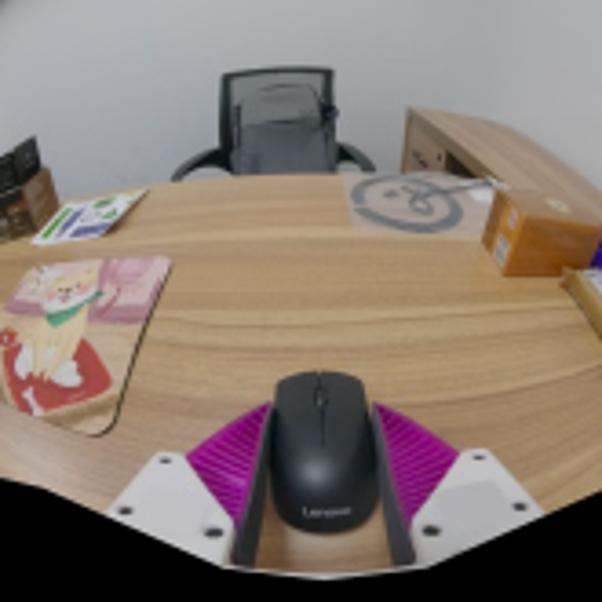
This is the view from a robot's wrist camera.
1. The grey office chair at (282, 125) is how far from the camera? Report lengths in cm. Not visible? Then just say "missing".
91.4
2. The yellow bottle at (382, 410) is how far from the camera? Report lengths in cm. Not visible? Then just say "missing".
missing
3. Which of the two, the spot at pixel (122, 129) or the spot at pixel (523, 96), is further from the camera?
spot at pixel (122, 129)
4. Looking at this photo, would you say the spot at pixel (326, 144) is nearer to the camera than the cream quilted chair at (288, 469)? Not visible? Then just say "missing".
missing
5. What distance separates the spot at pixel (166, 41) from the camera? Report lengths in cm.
105.1
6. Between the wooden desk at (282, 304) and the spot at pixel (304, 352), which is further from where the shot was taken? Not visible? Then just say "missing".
wooden desk at (282, 304)
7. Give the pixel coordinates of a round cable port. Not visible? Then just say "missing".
missing
